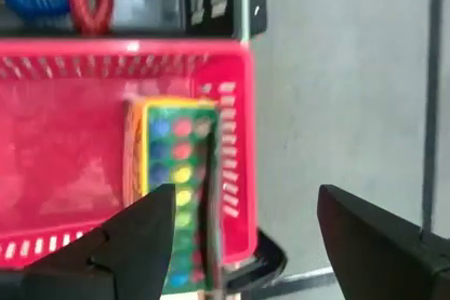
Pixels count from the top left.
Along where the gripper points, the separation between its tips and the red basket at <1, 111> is 8.7 cm.
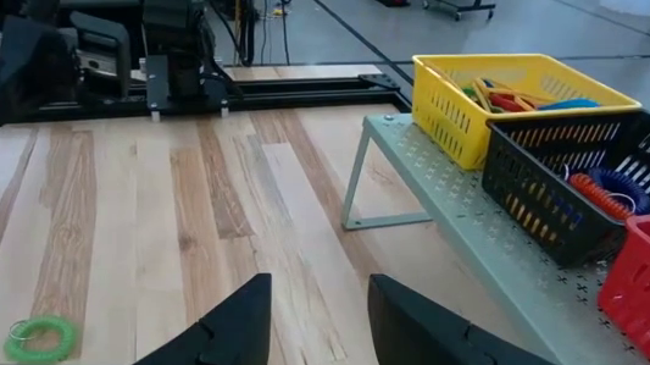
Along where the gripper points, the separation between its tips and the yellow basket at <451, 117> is 23.5 cm.
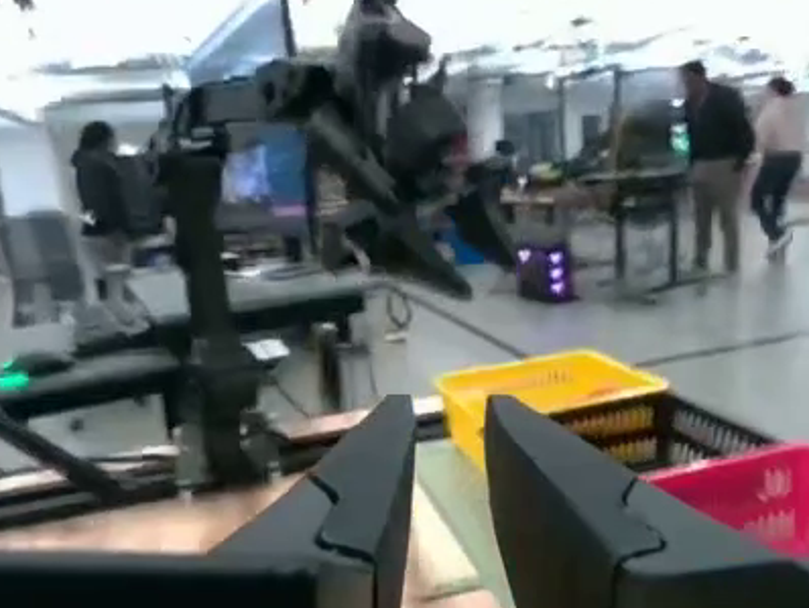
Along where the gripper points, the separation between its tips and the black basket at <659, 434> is 32.4 cm.
